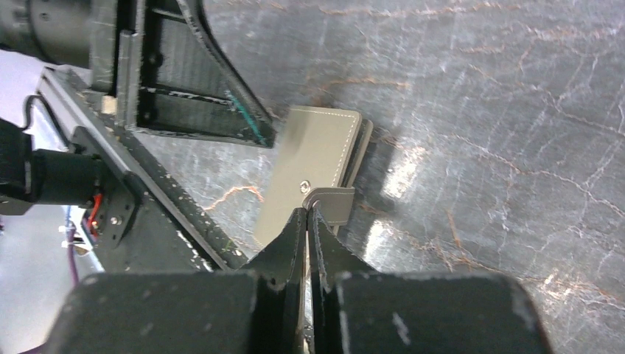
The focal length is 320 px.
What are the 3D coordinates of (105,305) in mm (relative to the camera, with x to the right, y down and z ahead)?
(-21, 13, 32)

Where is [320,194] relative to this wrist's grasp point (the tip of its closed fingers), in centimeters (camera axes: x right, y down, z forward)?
(0.6, -0.9, 0.7)

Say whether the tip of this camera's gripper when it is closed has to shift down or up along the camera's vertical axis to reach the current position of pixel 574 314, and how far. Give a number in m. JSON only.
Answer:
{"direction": "down", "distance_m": 0.048}

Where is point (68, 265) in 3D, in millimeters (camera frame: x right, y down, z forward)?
(-325, 117, 423)

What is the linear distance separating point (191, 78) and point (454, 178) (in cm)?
15.9

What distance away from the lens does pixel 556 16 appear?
0.544 ft

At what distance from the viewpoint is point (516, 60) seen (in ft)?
0.569

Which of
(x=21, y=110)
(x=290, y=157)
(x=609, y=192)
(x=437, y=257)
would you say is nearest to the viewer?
(x=609, y=192)

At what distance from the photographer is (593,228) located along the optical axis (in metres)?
0.149

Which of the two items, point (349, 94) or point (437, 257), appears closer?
point (437, 257)

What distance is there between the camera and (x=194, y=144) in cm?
31.3

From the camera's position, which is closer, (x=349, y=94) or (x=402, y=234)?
(x=402, y=234)

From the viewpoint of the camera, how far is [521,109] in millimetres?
170

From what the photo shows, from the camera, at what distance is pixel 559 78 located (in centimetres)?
16.2

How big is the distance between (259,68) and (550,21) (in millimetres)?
204

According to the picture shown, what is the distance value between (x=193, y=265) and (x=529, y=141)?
0.277 metres

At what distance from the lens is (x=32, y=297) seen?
0.477 metres

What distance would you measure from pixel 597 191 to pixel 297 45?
215 millimetres

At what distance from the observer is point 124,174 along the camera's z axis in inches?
14.62

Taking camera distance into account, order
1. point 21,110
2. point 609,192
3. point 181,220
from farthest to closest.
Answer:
point 21,110 → point 181,220 → point 609,192

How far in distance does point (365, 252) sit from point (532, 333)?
18.2 cm

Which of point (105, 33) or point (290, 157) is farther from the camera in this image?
point (290, 157)

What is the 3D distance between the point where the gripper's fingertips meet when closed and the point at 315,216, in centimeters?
2.1

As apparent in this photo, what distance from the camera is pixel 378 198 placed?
0.207 meters

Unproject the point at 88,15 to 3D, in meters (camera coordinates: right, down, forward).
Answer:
(-0.114, -0.083, 0.161)

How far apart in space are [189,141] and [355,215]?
19.4 centimetres

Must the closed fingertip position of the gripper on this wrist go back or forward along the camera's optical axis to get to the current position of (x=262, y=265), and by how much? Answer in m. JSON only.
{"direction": "back", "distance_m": 0.068}
